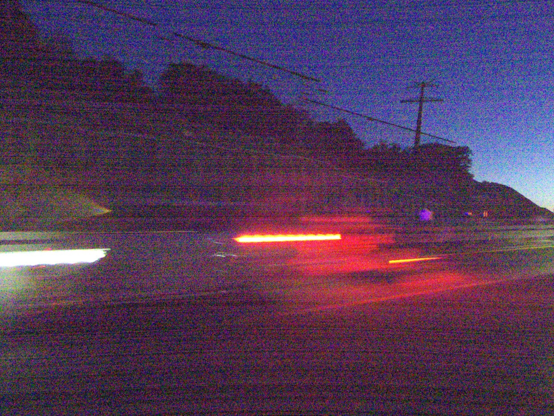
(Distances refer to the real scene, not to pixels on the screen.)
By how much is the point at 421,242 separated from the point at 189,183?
155 ft

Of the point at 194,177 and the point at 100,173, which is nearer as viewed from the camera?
the point at 100,173

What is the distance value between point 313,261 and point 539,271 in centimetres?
655

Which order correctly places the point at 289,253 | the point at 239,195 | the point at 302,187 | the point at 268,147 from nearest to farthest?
the point at 289,253
the point at 239,195
the point at 302,187
the point at 268,147

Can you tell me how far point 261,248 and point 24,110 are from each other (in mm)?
50917

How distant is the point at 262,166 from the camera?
58225 mm

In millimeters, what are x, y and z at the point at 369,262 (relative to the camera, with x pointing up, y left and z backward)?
(-1255, -2192, -7969)

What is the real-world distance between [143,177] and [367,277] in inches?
1804

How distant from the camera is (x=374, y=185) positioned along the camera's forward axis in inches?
2844

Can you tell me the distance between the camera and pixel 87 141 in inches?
1813

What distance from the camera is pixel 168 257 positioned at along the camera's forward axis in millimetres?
5083

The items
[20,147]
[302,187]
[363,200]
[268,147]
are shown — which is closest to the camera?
[20,147]

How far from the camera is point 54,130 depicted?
4390 cm

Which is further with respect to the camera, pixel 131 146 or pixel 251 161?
pixel 251 161

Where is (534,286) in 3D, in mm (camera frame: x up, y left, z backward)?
(-1559, -5314, -6738)

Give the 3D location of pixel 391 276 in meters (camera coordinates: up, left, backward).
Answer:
(-1.50, -2.63, -7.68)

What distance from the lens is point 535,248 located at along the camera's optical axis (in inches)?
547

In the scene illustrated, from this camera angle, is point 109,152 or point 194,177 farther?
point 194,177

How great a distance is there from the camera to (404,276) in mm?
7717

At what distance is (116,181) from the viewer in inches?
1823

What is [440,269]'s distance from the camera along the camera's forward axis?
7.69 m

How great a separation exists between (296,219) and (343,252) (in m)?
1.11

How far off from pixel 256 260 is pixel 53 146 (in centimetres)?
4754
